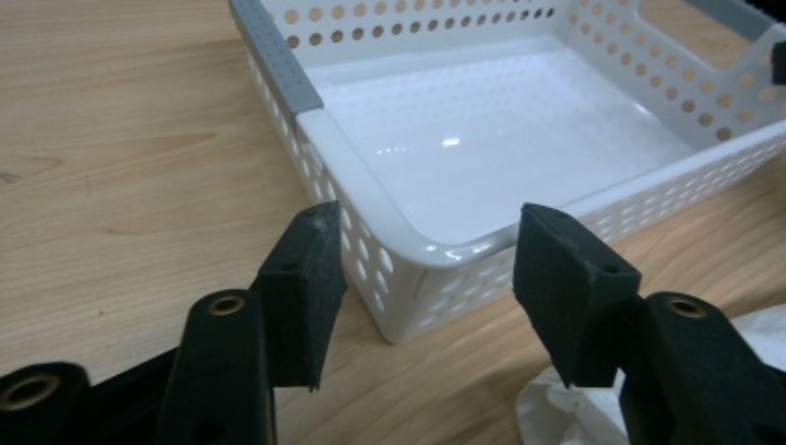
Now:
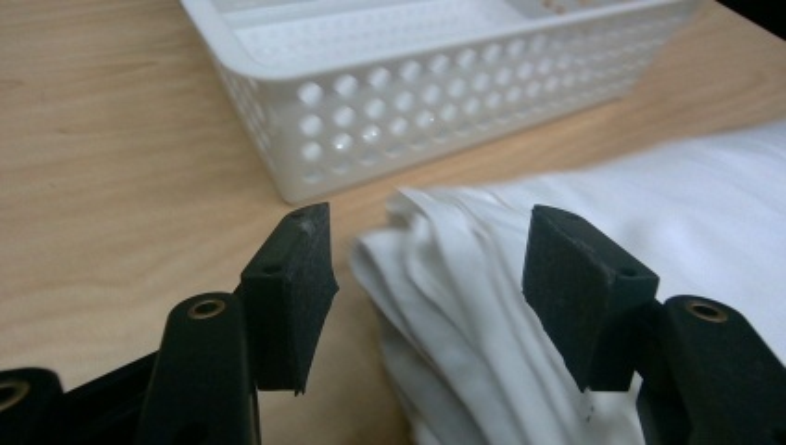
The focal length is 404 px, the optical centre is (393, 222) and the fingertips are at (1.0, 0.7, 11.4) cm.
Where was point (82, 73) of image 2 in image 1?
[130, 148]
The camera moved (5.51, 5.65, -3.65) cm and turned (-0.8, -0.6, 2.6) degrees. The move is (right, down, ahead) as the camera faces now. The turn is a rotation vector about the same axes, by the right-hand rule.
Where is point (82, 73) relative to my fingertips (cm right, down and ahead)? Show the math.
Same point in image 1: (130, 148)
Lens distortion: small
Corrected for the turn = (130, 148) rotated by (0.8, 0.6, -2.6) degrees = (132, 155)
Shift in y = 155 - 73 = 82 px
Pixels from centre = 155 - 222 = -67 px
Depth = (focal length * move down - pixels from centre * move ahead) / shift = (404 * 5.65 - (-67) * (-3.65)) / 82 = (2282.6 - 244.55) / 82 = 2038.05 / 82 = 24.9 cm
Right of the camera: about -19.4 cm
Down from the camera: about -9.3 cm
Offset = (right, down, depth) - fingertips = (-19.4, -9.3, 24.9) - (1.0, 0.7, 11.4) = (-20.4, -10.0, 13.5) cm
Would the fingertips close on that exact spot? no
